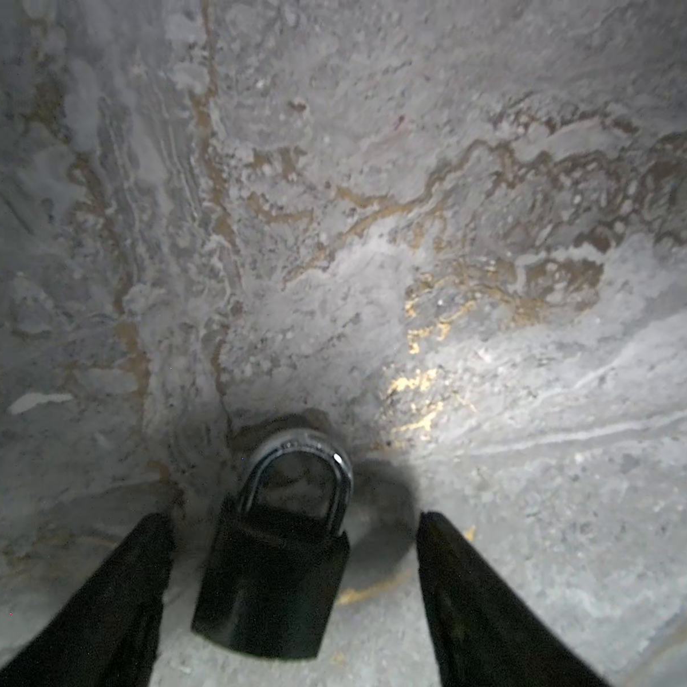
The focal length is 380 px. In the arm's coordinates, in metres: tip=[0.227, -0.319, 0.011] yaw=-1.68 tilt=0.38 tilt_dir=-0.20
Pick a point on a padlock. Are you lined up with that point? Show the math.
Padlock: pixel (277, 561)
Where the gripper would land: (293, 543)
Gap right in the image: about -0.004 m
Gap up in the image: about 0.001 m
Image right, in the arm's axes = (cos(yaw), sin(yaw)) = (cos(-1.68), sin(-1.68)) = (-0.109, -0.994)
Image up, in the arm's axes = (-sin(yaw), cos(yaw)) = (0.994, -0.109)
Move = gap right * image right + gap up * image up = -0.004 * (-0.109, -0.994) + 0.001 * (0.994, -0.109) = (0.001, 0.004) m
Goal = tip + move = (0.227, -0.319) + (0.001, 0.004) = (0.228, -0.315) m
Length of the move = sqrt(0.001^2 + 0.004^2) = 0.004 m
Lined up (within 0.02 m)? 0.004 < 0.02, so yes
